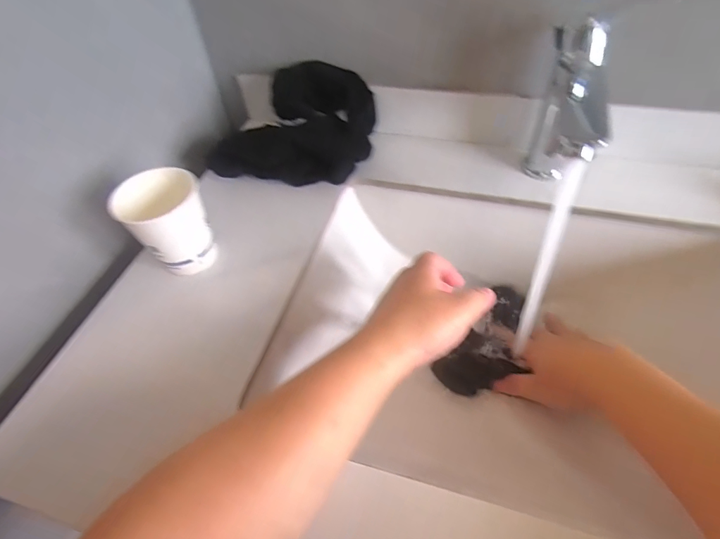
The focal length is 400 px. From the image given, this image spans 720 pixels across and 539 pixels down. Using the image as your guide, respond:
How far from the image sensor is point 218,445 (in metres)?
0.240

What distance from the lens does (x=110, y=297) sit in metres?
0.390

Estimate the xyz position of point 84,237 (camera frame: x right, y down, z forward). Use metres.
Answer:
(-0.318, -0.037, 0.466)

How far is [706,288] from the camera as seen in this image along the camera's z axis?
0.442m

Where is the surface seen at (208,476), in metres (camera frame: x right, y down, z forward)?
(-0.085, 0.117, 0.227)

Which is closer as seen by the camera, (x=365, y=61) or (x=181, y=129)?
(x=181, y=129)

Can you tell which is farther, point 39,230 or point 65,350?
point 39,230

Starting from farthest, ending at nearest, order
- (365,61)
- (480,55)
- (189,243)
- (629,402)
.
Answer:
(480,55)
(365,61)
(189,243)
(629,402)

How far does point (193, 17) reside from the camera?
0.475 meters

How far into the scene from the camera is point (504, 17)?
2.305 ft

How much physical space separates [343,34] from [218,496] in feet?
2.045

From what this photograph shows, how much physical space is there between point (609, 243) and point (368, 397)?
399mm

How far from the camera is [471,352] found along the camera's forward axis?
45.4 cm

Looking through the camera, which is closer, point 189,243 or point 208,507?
point 208,507

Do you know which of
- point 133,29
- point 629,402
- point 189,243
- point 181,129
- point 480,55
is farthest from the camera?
point 480,55

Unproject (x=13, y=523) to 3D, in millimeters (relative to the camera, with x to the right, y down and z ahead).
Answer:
(-325, 238, 377)

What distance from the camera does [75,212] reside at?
43.6cm

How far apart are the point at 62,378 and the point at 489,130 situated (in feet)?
1.681

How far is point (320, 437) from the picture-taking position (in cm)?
25.3

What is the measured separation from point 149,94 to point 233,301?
25.7cm

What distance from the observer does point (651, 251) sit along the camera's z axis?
477mm

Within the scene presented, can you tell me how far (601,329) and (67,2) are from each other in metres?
0.658

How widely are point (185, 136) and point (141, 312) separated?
25.6 cm
